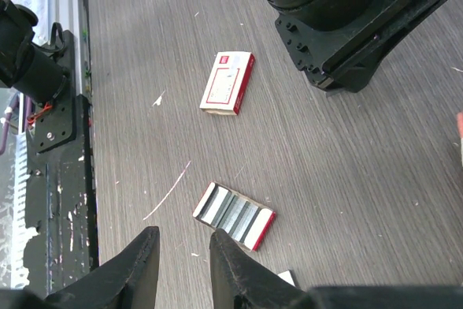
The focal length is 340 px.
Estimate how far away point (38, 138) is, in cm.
47.6
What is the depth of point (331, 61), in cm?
22.0
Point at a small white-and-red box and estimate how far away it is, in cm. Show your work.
Pixel: (234, 62)
Endpoints: (218, 113), (237, 51)
Size in pixels = sqrt((237 - 218)^2 + (113 - 51)^2) = 65 px
Actual size ≈ 7.1 cm
Depth = focal length * actual size / size in pixels = 340 * 7.1 / 65 = 37.1 cm
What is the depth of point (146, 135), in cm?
39.9
